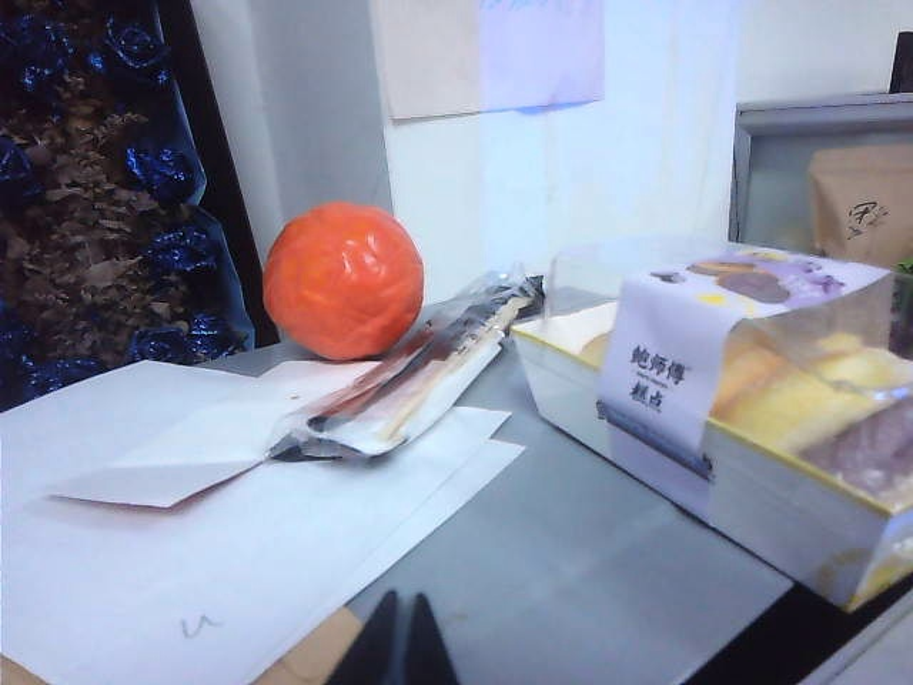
Distance between end-effector fingertips and the box near <728, 414>?

About 10.0 centimetres from the box near <728, 414>.

How far away does the wrapped packet near <415, 377> sit from the point where this was shot?

27.0 centimetres from the camera.

Compared with the jaws, is the orange ball near <344, 278> on the left or the right?

Left.

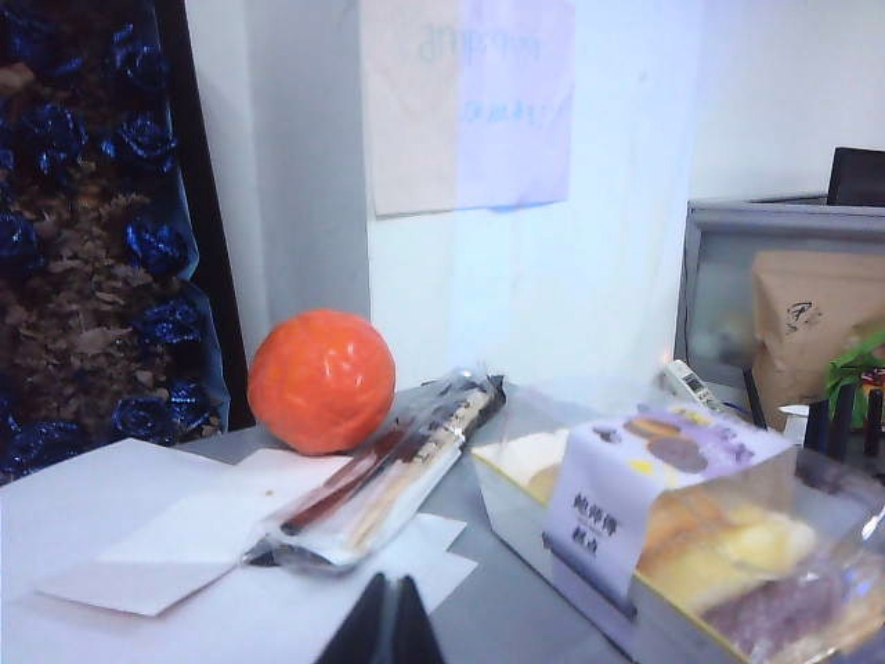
Distance between end-effector fingertips and the orange ball near <321, 383>?

About 21.9 centimetres from the orange ball near <321, 383>.

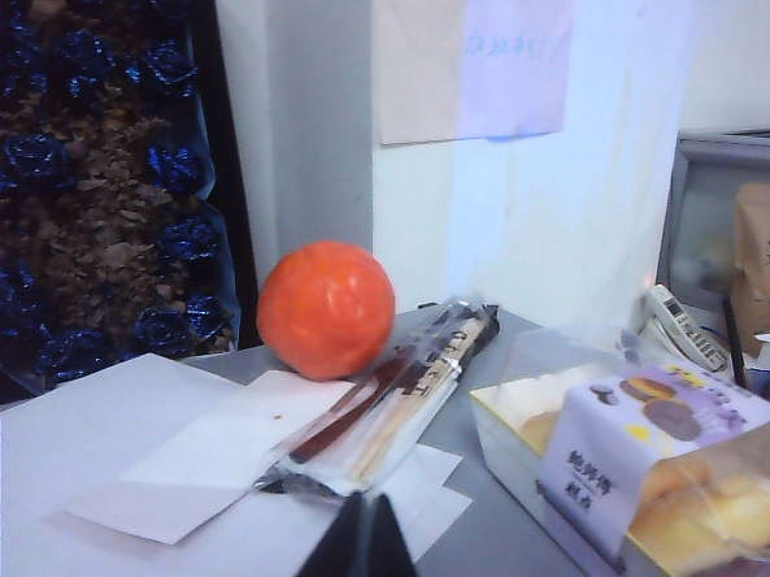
Distance between end-effector fingertips and the orange ball near <323, 311>?

About 21.7 centimetres from the orange ball near <323, 311>.

